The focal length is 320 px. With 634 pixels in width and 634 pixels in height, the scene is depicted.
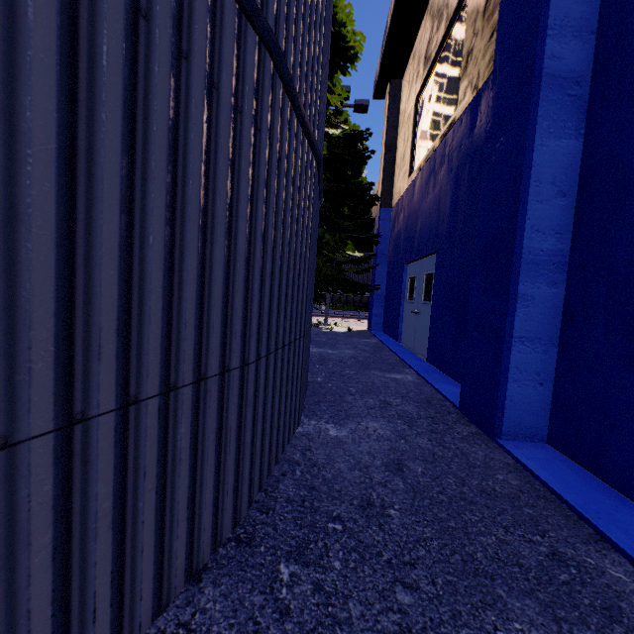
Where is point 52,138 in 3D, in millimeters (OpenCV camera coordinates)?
(-691, -467, 827)

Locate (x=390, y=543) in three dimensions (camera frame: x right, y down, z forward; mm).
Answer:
(428, 1312, 1837)

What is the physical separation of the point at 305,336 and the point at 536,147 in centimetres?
290

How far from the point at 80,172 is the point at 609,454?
3.73m

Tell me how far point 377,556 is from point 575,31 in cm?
466

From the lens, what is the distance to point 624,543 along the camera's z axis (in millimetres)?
1901

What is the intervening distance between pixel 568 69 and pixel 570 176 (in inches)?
38.8

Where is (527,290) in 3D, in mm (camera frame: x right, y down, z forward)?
(2089, -261, 3146)

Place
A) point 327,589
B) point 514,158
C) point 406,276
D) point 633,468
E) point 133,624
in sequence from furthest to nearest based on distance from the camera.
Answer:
point 406,276 > point 514,158 > point 633,468 > point 327,589 > point 133,624

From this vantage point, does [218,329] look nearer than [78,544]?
No

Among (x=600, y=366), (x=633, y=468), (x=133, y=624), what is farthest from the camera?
(x=600, y=366)

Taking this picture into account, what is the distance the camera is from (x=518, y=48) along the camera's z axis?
3355 mm

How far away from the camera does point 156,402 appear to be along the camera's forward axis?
48.4 inches

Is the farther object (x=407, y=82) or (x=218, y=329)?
(x=407, y=82)

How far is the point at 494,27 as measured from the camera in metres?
5.00

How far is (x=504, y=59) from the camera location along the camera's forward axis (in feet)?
11.9

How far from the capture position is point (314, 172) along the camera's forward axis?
313cm

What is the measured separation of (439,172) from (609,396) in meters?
6.11

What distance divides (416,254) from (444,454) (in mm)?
6637

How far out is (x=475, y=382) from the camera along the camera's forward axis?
3.80 metres

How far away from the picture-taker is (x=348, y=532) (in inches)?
74.8

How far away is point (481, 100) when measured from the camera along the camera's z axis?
529 cm

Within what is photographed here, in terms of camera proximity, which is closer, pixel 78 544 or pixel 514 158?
pixel 78 544
